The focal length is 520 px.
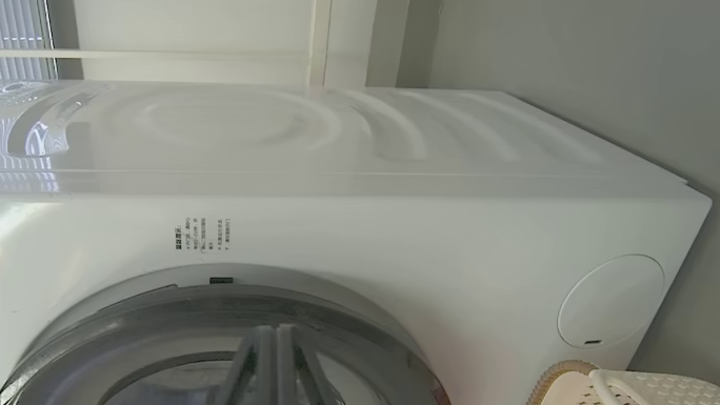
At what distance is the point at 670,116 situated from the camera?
57.5 cm

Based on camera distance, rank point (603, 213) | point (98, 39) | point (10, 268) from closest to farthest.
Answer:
point (10, 268), point (603, 213), point (98, 39)

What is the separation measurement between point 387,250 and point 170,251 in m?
0.179

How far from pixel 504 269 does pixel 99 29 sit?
966mm

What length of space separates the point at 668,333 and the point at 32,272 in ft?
1.943

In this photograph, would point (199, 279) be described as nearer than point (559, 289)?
Yes

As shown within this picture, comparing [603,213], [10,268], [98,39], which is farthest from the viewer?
[98,39]

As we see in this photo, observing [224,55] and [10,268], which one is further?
[224,55]

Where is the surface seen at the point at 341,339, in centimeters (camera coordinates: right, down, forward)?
(-1.5, 11.0, 41.5)

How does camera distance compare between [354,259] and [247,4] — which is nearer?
[354,259]

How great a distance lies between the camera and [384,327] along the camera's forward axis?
0.428 metres

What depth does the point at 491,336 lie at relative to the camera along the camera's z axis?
0.495 m

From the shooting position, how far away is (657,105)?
0.591 metres

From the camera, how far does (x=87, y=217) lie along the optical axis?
36.4cm

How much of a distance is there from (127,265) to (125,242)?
0.022 m

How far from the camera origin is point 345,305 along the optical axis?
42.3 centimetres

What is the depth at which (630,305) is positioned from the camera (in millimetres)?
512

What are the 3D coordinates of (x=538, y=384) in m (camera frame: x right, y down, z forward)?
(0.169, 0.176, 0.520)

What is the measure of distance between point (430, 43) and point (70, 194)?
865mm

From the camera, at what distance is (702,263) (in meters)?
0.531

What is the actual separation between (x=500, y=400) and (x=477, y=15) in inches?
26.77

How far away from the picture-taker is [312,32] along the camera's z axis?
3.638ft

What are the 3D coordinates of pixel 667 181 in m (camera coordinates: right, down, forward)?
(0.275, -0.017, 0.528)
